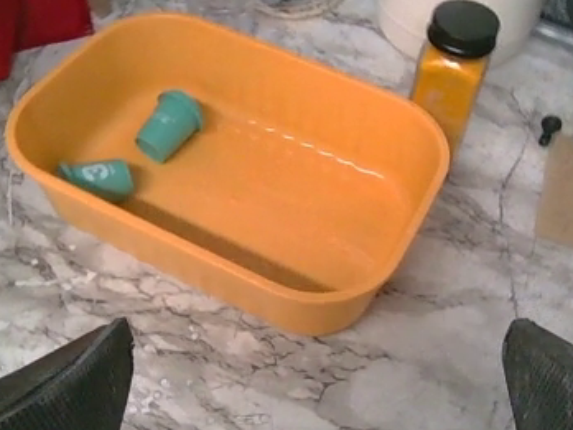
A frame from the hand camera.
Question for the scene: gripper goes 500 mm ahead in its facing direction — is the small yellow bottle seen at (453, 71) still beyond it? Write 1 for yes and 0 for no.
0
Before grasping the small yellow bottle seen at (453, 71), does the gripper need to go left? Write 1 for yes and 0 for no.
0
